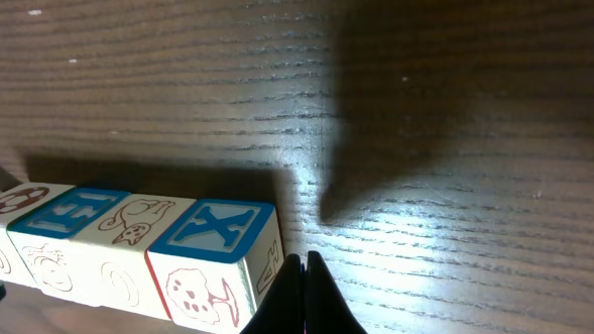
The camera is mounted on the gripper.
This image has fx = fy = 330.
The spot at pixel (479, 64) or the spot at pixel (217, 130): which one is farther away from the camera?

spot at pixel (217, 130)

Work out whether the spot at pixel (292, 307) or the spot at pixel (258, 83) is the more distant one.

spot at pixel (258, 83)

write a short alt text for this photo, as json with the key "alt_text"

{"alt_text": "a row of toy blocks with letters and animal drawings on a dark wood-grain surface, with dark gripper tips at the bottom edge"}

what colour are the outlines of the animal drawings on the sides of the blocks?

the animal drawings are outlined in red.

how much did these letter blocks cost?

i can't tell what the blocks cost from a photo.

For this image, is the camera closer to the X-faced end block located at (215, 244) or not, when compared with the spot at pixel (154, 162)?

yes

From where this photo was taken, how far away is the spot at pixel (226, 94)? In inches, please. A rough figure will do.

4

